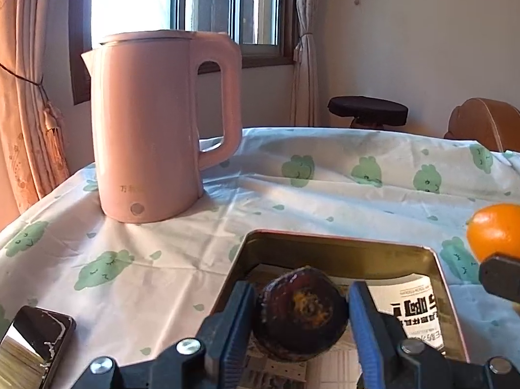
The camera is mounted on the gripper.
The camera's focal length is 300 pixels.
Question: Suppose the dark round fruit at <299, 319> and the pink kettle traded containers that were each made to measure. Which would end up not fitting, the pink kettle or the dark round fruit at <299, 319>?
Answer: the pink kettle

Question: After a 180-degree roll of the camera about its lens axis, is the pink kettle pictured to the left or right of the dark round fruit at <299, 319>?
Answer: right

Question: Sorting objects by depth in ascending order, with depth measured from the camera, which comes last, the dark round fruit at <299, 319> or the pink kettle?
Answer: the pink kettle

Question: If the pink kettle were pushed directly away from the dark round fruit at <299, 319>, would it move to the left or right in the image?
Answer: left

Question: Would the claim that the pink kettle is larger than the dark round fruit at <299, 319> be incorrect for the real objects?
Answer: no

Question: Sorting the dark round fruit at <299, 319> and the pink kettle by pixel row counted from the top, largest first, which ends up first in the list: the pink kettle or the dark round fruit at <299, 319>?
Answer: the dark round fruit

